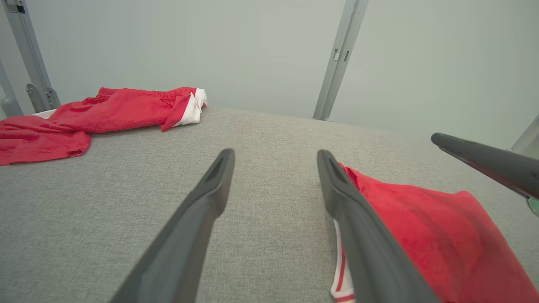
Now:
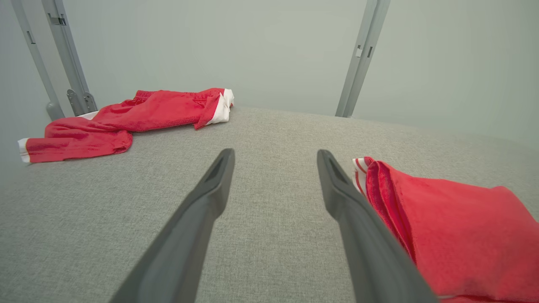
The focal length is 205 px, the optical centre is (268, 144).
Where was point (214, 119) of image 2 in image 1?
[183, 120]
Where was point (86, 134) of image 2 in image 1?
[38, 135]
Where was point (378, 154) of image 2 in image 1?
[350, 158]
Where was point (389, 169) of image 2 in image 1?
[356, 175]
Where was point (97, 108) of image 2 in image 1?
[58, 105]
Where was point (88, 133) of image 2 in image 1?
[40, 134]
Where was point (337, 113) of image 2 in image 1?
[314, 116]
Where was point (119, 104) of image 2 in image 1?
[80, 102]
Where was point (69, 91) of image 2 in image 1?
[29, 85]
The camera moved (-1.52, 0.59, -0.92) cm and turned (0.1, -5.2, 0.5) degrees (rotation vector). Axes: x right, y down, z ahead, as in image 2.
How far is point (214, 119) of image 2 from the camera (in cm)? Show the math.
In image 1: (183, 120)
Lens distortion: small
Corrected for the turn = (183, 120) rotated by (-0.1, 5.2, -0.5) degrees = (204, 122)
Parallax in x = 204 − 214 = -10 px
Pixels from centre = 204 − 268 = -64 px
Depth = (focal length × move right − pixels from centre × move ahead) ÷ parallax = (205 × (-1.52) − (-64) × (-0.92)) ÷ (-10) = (-311.6 − 58.88) ÷ (-10) = -370.48 ÷ (-10) = 37.0 cm
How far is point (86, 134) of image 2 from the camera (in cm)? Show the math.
In image 1: (38, 135)
Lens distortion: too large to triangulate
Depth by eye ≈ 29.7 cm
